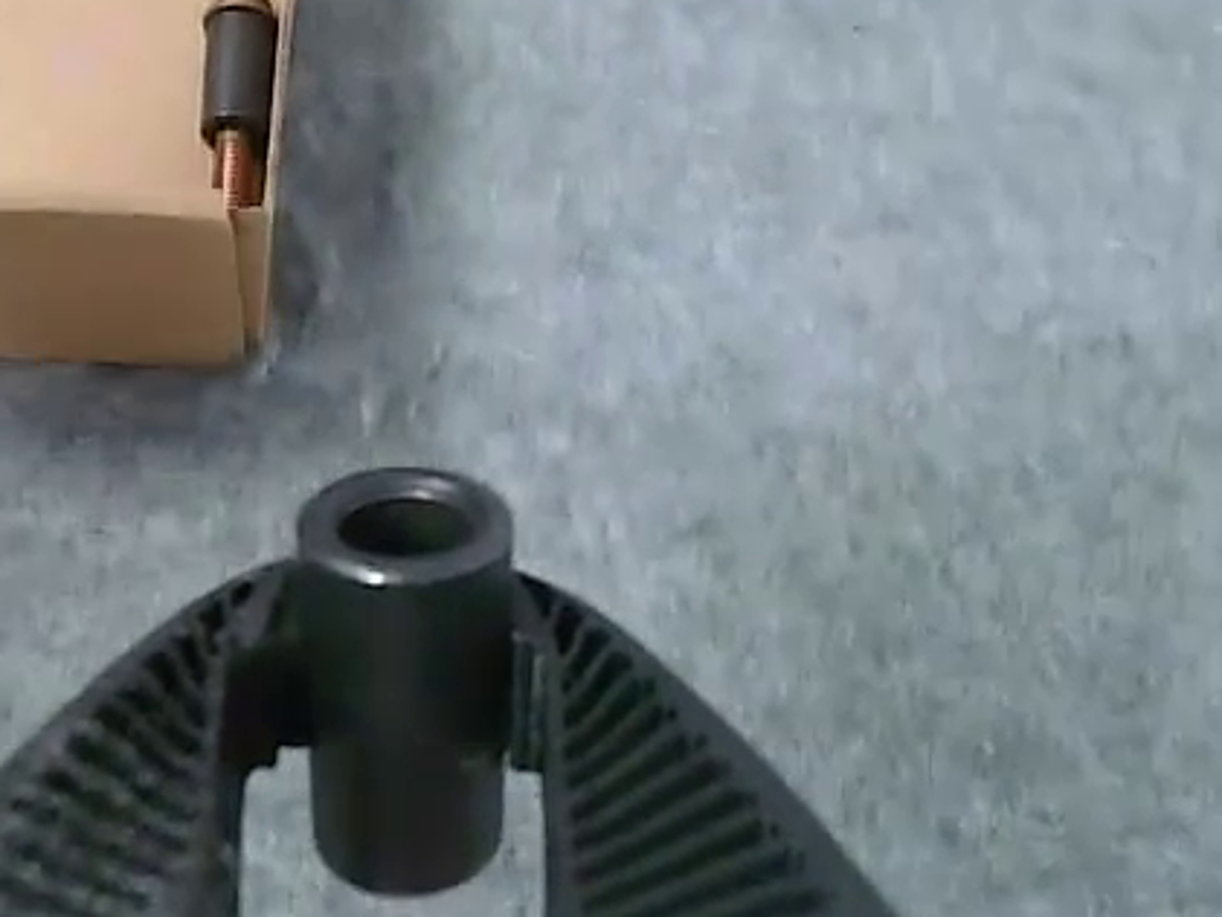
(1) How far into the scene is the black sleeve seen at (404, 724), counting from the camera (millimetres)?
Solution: roughly 122 millimetres
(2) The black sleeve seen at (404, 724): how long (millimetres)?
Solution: roughly 43 millimetres
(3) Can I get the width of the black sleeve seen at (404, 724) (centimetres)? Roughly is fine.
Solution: roughly 2 centimetres
